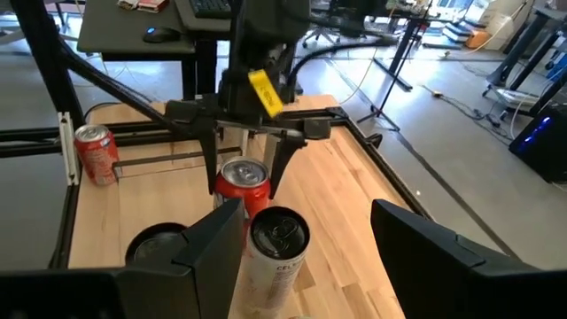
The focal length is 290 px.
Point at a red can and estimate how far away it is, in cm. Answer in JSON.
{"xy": [95, 144], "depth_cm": 54.0}
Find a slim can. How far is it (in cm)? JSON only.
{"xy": [278, 235], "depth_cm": 25.3}
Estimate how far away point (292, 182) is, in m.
0.721
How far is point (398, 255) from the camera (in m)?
0.087
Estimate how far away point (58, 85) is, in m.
0.554
